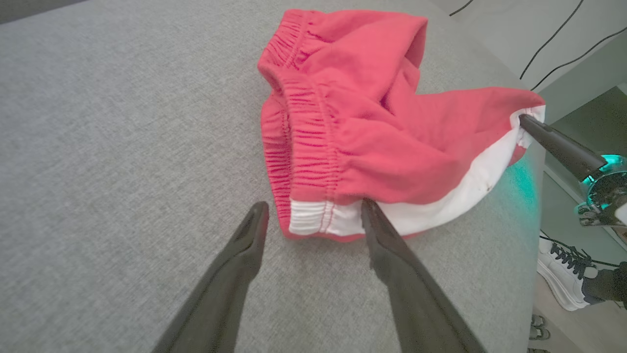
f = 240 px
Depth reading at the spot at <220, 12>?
That's 8.4 inches.
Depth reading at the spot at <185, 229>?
That's 4.7 inches.
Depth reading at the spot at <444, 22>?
That's 16.7 inches.
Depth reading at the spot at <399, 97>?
That's 5.2 inches.
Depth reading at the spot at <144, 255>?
That's 4.3 inches.
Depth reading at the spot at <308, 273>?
That's 5.2 inches.
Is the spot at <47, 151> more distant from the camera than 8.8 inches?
no
